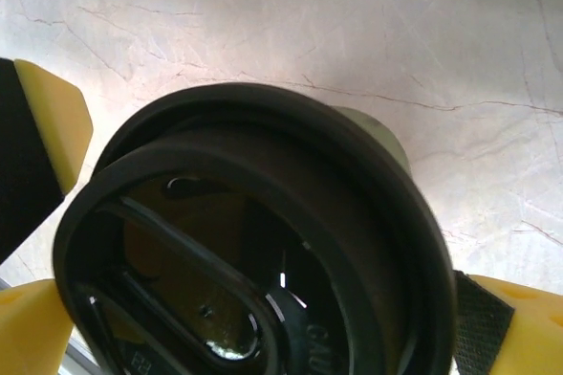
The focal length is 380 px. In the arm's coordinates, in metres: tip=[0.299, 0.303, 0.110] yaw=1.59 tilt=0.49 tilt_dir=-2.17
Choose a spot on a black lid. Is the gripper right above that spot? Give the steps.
Black lid: pixel (239, 259)
Where the gripper would land: (258, 297)
Offset right in the image ≈ 0.002 m
Offset up in the image ≈ 0.018 m
Image right, in the arm's axes = (cos(yaw), sin(yaw)) = (cos(1.59), sin(1.59)) = (-0.019, 1.000)
Image up, in the arm's axes = (-sin(yaw), cos(yaw)) = (-1.000, -0.019)
Move = offset right · image right + offset up · image up = 0.002 · (-0.019, 1.000) + 0.018 · (-1.000, -0.019) = (-0.018, 0.002) m
Target = tip + move = (0.299, 0.303) + (-0.018, 0.002) = (0.281, 0.305) m
Distance to move = √((-0.018)² + 0.002²) = 0.018 m
Lined up (within 0.02 m)? 0.018 < 0.02, so yes
